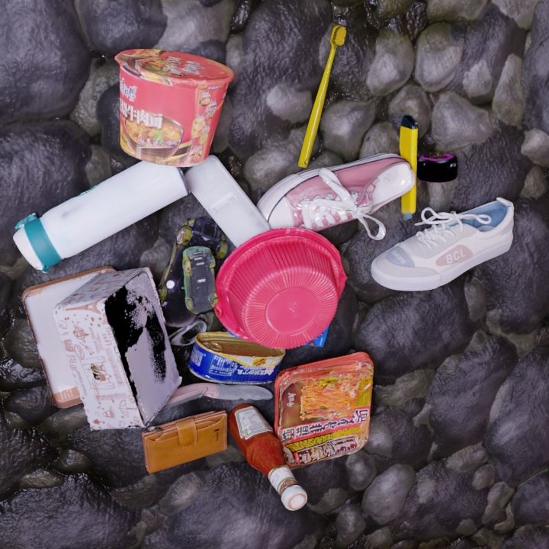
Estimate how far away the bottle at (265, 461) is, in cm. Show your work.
Edges: (235, 406), (300, 509)
Actual size parallel to the image plane ≈ 17.8 cm
Size in pixels = sqrt((300 - 235)^2 + (509 - 406)^2) = 122 px
Focal length ≈ 700 px
Depth = focal length * actual size / size in pixels = 700 * 17.8 / 122 = 102.1 cm
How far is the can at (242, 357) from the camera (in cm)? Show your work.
Edges: (192, 347), (277, 374)
Actual size parallel to the image plane ≈ 13.0 cm
Size in pixels = sqrt((277 - 192)^2 + (374 - 347)^2) = 89 px
Depth = focal length * actual size / size in pixels = 700 * 13.0 / 89 = 102.2 cm
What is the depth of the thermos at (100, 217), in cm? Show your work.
Edges: (21, 254), (179, 169)
Actual size parallel to the image plane ≈ 22.8 cm
Size in pixels = sqrt((179 - 21)^2 + (254 - 169)^2) = 179 px
Depth = focal length * actual size / size in pixels = 700 * 22.8 / 179 = 89.2 cm
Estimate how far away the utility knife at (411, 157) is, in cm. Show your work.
Edges: (408, 115), (406, 219)
Actual size parallel to the image plane ≈ 15.1 cm
Size in pixels = sqrt((408 - 406)^2 + (219 - 115)^2) = 104 px
Depth = focal length * actual size / size in pixels = 700 * 15.1 / 104 = 101.6 cm
